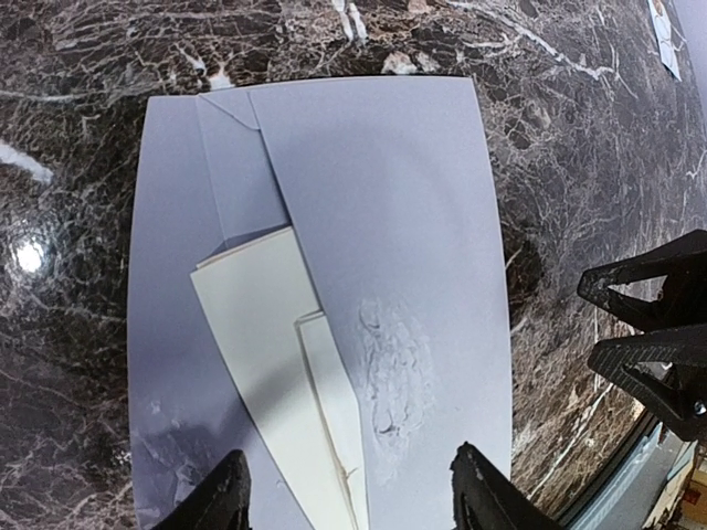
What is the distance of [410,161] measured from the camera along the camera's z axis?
0.435 ft

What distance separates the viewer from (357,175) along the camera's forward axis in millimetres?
124

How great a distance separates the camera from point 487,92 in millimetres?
148

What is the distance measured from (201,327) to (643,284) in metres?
0.324

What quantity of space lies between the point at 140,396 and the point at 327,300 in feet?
0.222

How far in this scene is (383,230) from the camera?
13.0 cm

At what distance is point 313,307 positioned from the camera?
4.77 inches

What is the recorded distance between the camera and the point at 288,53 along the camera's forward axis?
0.360 feet

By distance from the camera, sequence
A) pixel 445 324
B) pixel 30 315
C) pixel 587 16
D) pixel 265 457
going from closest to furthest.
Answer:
pixel 30 315, pixel 265 457, pixel 445 324, pixel 587 16

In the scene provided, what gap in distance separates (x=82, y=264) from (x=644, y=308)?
248mm

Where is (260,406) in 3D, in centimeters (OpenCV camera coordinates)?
(-2.7, 4.6, 11.6)

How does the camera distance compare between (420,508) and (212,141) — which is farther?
(420,508)

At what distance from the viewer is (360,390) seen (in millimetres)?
131

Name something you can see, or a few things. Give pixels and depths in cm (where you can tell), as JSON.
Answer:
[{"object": "cream folded letter", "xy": [265, 342], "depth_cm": 11.5}, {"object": "grey-lavender envelope", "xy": [387, 188], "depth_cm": 12.9}, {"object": "small white sticker sheet", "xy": [666, 33]}]

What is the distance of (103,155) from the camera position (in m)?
0.090

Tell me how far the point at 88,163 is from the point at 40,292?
0.040 m

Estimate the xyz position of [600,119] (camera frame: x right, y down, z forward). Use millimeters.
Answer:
(167, -96, 196)

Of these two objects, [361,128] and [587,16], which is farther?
[587,16]
